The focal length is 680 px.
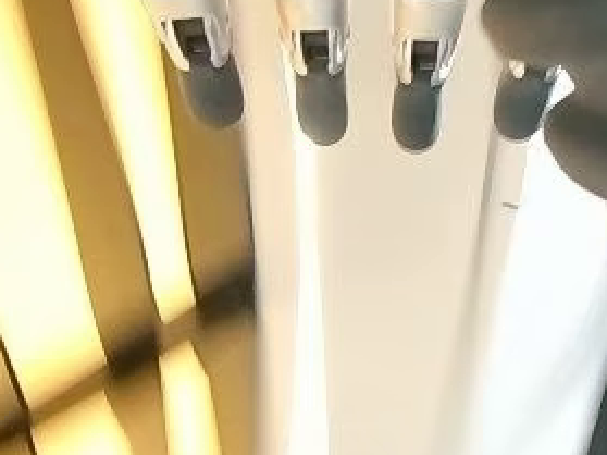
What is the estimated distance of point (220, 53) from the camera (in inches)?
6.16

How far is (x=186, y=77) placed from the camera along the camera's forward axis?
0.163 metres

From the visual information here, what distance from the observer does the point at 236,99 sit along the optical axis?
18.0cm

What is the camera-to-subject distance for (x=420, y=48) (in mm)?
152

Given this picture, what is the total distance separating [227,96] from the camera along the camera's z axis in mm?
175

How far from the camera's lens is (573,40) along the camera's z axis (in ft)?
0.177
